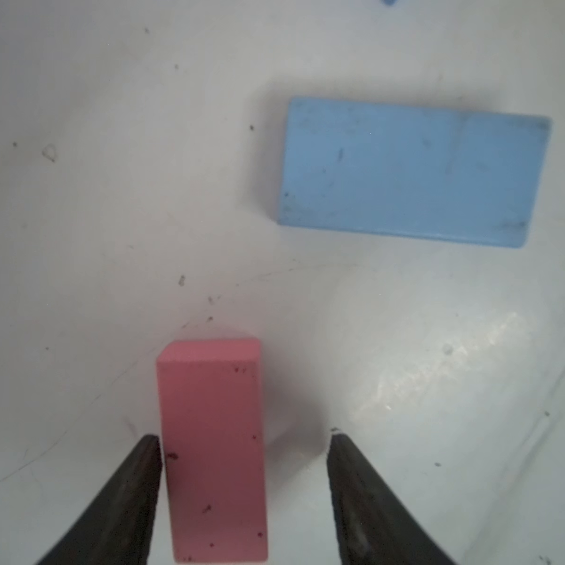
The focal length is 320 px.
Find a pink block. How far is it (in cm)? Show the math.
Position in the image: (208, 373)
Endpoints: (164, 453), (263, 449)
Span in the image = sqrt((263 - 164)**2 + (453 - 449)**2) = 99 px
Physical span ~ 2.6 cm
Distance = focal length * physical span / span in the image = 320 * 2.6 / 99 = 8.4 cm
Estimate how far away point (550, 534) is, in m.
0.101
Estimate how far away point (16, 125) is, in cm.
9.2
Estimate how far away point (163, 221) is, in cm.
9.3
